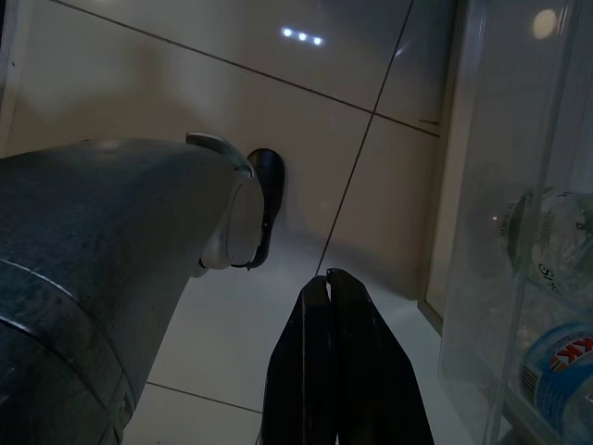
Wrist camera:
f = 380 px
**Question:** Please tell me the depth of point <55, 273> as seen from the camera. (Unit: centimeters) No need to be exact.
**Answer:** 9 centimeters.

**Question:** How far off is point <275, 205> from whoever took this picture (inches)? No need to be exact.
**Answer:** 25 inches.

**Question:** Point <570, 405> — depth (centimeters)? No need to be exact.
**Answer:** 19 centimeters.

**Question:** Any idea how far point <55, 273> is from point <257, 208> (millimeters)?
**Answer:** 303 millimeters.

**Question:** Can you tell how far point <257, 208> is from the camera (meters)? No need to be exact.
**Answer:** 0.39 meters.

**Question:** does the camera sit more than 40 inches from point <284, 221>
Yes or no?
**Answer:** No.

